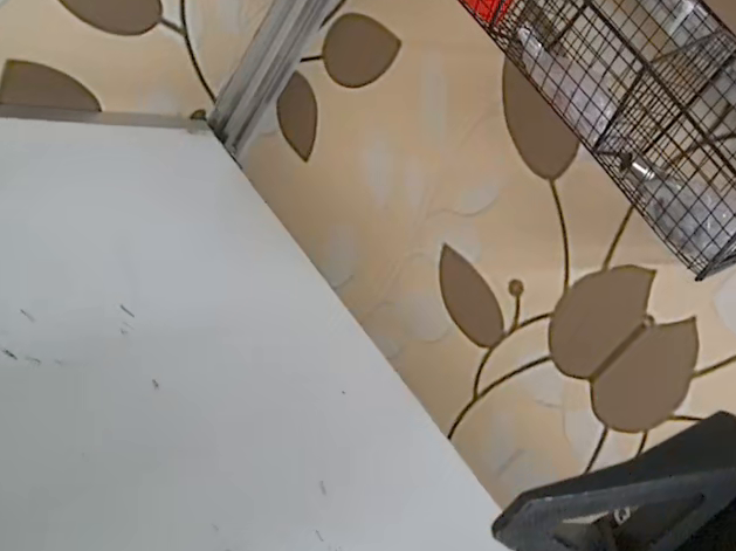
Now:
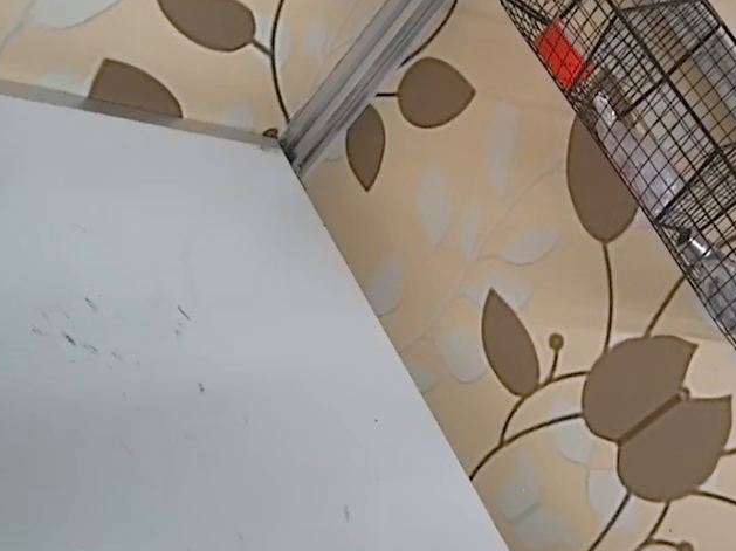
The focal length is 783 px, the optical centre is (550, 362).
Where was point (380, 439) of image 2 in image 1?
[350, 410]
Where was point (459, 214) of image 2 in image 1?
[402, 172]
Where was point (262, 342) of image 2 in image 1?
[215, 329]
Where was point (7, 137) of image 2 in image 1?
out of view
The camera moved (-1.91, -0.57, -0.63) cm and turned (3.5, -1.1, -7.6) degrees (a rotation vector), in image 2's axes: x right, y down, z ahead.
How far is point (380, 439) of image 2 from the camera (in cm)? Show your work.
Match in image 1: (350, 410)
Lens distortion: small
Without the rotation = (350, 410) rotated by (-3.5, 1.1, 7.6) degrees = (357, 432)
Parallax in x = 357 - 380 = -23 px
Pixels from centre = 357 - 550 = -193 px
Depth = (focal length * move right - pixels from centre * move ahead) / parallax = (783 * (-1.91) - (-193) * (-0.63)) / (-23) = (-1495.53 - 121.59) / (-23) = -1617.12 / (-23) = 70.3 cm
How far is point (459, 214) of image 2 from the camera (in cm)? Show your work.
Match in image 1: (402, 172)
Lens distortion: small, but non-square pixels can throw off triangulation
Depth by eye ~ 84.5 cm
